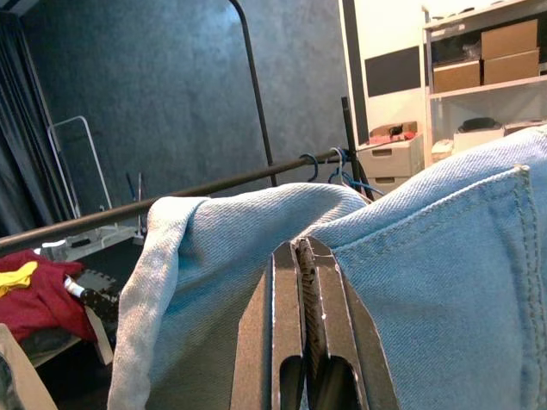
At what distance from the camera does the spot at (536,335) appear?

13.9 cm

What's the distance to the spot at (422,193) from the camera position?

11.4 cm

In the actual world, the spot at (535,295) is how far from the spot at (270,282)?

11.1 cm

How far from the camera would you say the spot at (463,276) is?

11.5 cm

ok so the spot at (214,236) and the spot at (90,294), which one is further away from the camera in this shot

The spot at (90,294)

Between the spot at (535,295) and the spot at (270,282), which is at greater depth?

The spot at (535,295)

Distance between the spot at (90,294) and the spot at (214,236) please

116.9 cm

